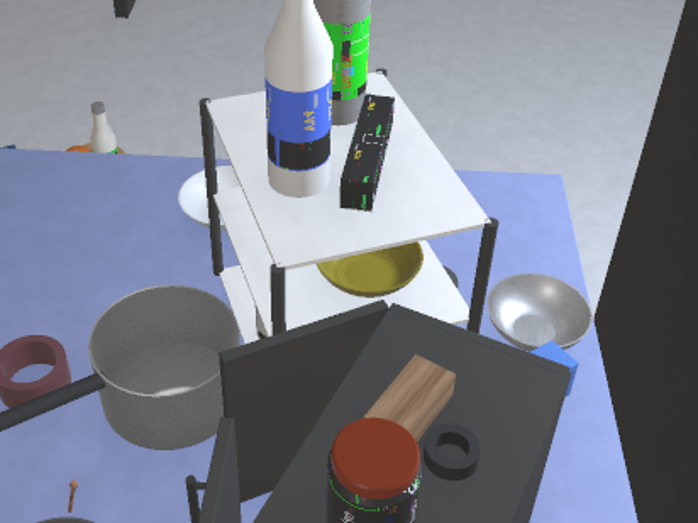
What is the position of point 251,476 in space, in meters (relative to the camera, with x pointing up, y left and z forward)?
(-0.265, 0.121, 1.160)

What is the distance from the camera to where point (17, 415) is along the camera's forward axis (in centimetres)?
111.0

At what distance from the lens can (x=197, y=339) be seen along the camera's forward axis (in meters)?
1.372

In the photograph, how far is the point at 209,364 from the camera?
1.350 m

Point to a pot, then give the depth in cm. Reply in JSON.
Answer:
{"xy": [148, 361], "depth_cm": 135.0}

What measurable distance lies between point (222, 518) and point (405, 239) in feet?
1.213

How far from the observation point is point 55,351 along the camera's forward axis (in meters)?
1.298

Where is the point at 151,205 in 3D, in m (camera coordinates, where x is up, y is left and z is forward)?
(0.098, 0.346, 1.616)

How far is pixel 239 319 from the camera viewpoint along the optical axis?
4.645 feet

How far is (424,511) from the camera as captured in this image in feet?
2.877

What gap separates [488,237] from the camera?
1112 millimetres

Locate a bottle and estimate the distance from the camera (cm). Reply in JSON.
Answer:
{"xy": [299, 85], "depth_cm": 102.0}

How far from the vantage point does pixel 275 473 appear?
1.179 m
